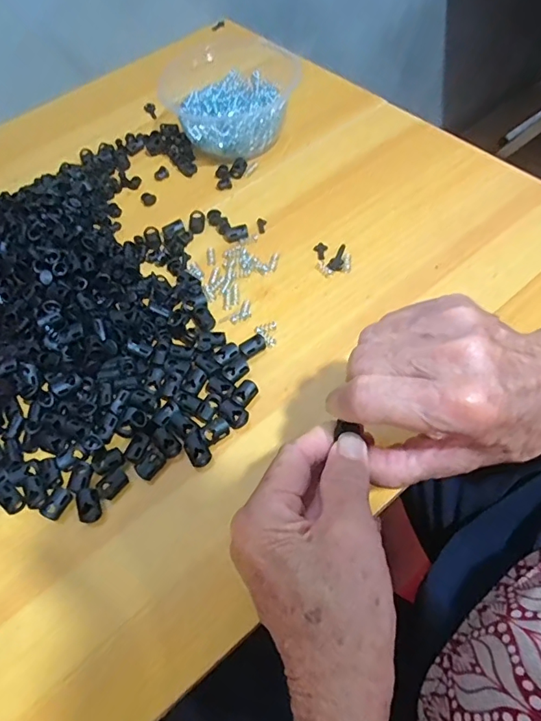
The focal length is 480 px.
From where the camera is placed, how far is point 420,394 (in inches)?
8.14

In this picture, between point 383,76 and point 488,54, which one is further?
point 488,54

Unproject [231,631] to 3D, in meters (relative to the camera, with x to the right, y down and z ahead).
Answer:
(-0.021, 0.151, 0.266)

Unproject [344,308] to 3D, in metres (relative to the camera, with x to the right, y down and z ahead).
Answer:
(0.059, -0.041, 0.380)

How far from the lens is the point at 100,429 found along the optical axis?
32.9 centimetres

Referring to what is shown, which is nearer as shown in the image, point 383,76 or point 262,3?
point 262,3

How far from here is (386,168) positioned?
0.459 meters

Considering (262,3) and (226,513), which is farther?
(262,3)

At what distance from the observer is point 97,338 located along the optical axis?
36.2 cm

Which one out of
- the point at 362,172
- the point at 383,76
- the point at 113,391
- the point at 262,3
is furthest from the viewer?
the point at 383,76

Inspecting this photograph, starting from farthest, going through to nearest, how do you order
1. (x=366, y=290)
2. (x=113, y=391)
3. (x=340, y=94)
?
(x=340, y=94) > (x=366, y=290) > (x=113, y=391)

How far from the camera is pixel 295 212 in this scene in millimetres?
441

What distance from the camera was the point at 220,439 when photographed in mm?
330

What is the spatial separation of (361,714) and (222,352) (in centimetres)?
23.7

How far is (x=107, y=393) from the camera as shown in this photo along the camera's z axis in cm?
34.4

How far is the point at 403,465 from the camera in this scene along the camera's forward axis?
24.2 cm

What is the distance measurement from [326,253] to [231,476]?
0.674 ft

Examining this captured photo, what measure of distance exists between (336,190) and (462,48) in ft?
3.986

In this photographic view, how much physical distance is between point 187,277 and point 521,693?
0.341 meters

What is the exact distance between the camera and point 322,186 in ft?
1.497

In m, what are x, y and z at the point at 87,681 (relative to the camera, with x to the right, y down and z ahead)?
(-0.099, 0.175, 0.260)

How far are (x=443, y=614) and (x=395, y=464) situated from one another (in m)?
0.158

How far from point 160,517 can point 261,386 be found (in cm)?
11.1
